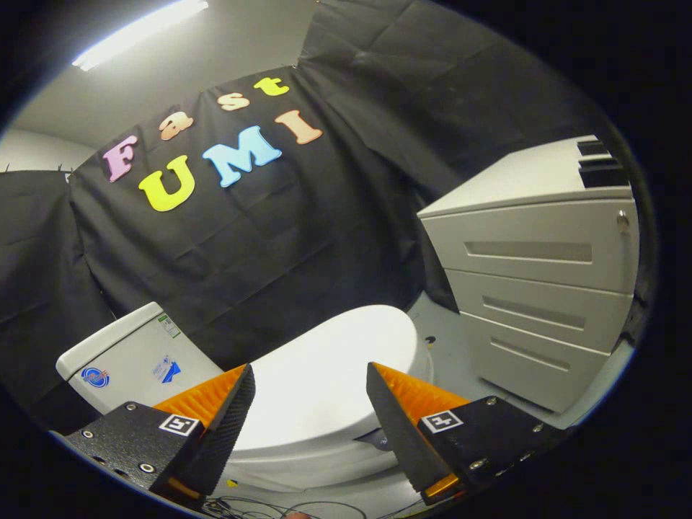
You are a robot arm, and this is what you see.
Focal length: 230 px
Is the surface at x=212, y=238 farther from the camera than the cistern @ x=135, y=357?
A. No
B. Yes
B
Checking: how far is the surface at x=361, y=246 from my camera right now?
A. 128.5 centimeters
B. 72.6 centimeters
A
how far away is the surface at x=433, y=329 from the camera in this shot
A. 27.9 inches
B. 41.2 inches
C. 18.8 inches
B
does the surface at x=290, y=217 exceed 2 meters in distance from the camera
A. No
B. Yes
A
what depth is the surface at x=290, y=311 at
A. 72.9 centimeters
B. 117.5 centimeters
B
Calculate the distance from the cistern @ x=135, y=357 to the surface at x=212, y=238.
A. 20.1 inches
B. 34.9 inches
B
